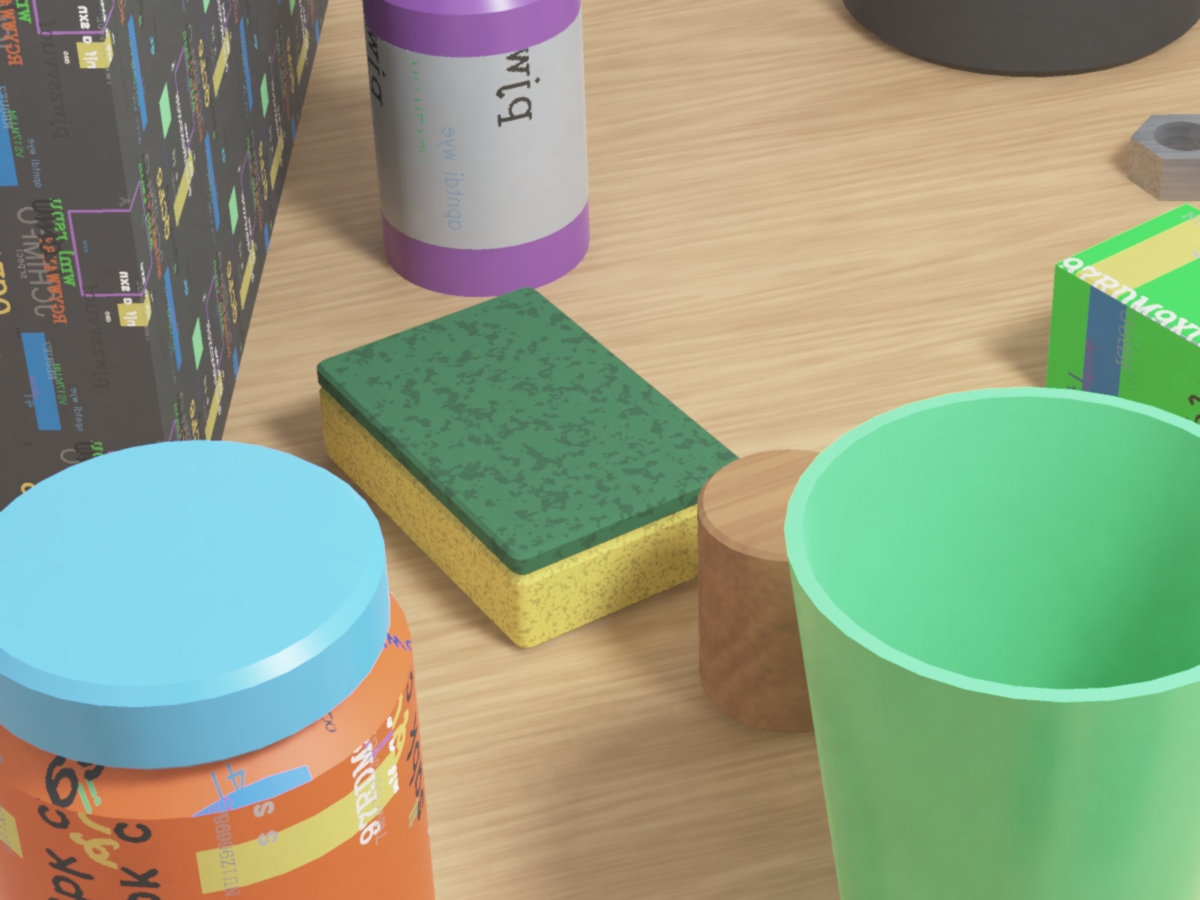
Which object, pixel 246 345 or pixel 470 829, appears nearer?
pixel 470 829

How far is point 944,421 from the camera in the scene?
19.88 inches

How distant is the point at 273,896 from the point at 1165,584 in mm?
198

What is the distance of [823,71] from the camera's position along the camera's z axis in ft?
2.730

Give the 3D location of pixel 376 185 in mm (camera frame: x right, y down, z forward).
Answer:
(-64, -76, 784)

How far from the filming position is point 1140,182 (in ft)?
2.520

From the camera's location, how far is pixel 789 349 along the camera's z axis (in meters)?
0.708

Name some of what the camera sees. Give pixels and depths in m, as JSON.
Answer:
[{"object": "sponge", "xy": [523, 461], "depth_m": 0.623}]

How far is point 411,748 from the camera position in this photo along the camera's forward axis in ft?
1.326

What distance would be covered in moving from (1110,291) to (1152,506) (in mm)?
157

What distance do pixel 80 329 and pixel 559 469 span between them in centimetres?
11.1

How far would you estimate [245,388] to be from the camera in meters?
0.701

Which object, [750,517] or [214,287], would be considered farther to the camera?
[214,287]

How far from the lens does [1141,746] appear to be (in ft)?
1.458

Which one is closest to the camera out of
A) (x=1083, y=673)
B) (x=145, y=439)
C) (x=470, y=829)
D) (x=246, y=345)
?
(x=1083, y=673)

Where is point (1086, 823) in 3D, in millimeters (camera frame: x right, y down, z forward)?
(81, 62, 455)

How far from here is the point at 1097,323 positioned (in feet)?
2.166

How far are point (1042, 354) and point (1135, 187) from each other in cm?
9.1
